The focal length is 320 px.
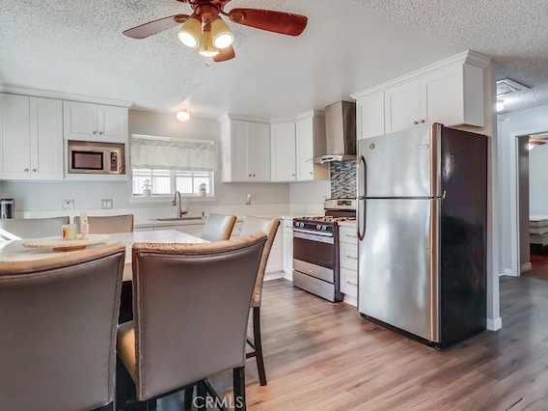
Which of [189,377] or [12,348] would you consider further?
[189,377]

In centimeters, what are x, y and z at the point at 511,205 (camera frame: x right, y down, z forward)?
(319, -1, 440)

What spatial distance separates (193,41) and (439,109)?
7.16 feet

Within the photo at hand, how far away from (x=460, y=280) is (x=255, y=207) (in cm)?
297

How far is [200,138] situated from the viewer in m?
4.45

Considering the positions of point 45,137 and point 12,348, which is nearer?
point 12,348

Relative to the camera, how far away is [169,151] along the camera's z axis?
13.7ft

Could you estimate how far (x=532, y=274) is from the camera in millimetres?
4559

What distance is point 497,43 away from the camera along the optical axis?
2.42 metres

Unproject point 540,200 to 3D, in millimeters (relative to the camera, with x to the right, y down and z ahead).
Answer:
(5778, -116, 7128)

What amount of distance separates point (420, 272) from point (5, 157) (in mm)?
3917

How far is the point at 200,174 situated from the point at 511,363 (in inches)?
151

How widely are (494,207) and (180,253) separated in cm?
285

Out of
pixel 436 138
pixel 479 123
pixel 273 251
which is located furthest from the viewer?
pixel 273 251

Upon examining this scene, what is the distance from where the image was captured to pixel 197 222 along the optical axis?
3867mm

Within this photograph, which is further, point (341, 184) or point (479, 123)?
point (341, 184)

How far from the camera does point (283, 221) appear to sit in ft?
14.0

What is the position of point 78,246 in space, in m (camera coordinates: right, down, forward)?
(-0.95, 0.20, 1.52)

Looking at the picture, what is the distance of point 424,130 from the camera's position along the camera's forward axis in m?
2.39

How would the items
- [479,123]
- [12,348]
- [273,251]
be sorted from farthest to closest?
1. [273,251]
2. [479,123]
3. [12,348]

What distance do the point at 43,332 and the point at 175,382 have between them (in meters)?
0.49

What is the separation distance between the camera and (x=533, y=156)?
7.19 meters

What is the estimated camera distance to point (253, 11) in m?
1.53
